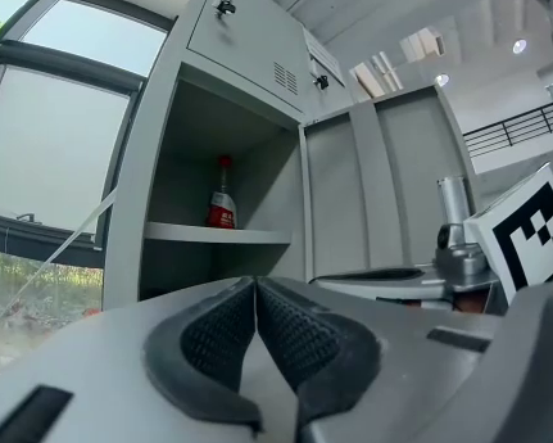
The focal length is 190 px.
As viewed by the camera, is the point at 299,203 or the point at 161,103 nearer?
the point at 161,103

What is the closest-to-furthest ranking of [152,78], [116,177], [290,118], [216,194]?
1. [152,78]
2. [290,118]
3. [216,194]
4. [116,177]

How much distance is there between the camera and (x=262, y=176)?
451 millimetres

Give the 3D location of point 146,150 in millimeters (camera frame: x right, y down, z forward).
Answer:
(-127, -66, 156)

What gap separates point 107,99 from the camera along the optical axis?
60.4cm

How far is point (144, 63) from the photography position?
71.7 cm

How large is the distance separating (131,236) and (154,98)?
151mm

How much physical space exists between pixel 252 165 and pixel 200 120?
18.4 centimetres

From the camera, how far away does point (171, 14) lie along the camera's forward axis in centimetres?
72.8

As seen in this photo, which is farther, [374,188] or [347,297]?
[374,188]

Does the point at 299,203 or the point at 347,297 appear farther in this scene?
the point at 299,203

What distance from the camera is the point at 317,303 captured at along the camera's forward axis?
0.09 meters

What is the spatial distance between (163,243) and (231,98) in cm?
44.8

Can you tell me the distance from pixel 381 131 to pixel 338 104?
303 mm

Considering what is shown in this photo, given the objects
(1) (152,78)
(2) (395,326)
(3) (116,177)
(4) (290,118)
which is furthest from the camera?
(3) (116,177)

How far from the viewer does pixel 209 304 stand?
0.08 m

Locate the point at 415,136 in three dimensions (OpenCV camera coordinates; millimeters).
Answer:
(212, -117, 243)

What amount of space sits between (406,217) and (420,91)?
197 millimetres

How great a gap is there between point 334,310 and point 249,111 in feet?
1.14

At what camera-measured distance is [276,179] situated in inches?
16.33

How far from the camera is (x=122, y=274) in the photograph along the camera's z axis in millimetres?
138

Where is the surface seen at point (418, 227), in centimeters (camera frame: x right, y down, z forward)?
(19.4, 1.5, 24.1)

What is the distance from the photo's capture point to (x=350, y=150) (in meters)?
0.30
